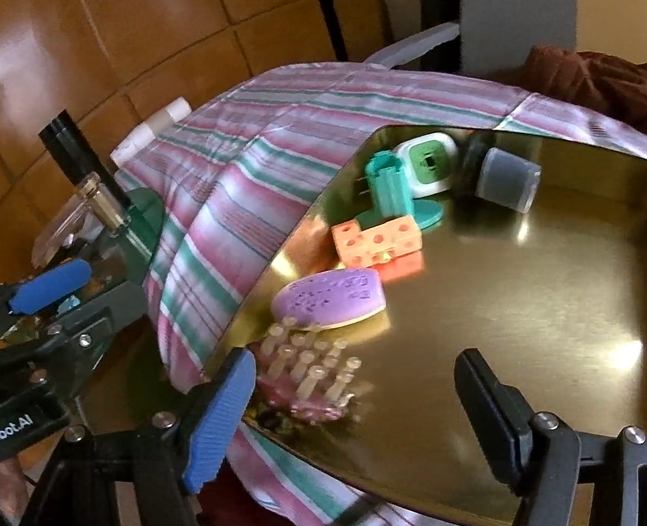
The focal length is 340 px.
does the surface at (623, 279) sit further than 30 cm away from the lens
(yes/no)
no
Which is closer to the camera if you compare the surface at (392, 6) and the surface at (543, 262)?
surface at (543, 262)
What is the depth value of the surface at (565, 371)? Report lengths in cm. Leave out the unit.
15.8
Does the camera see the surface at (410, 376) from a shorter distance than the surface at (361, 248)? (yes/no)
yes
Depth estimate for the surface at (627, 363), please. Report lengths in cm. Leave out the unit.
14.0
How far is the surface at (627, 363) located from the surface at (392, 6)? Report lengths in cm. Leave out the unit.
158.6
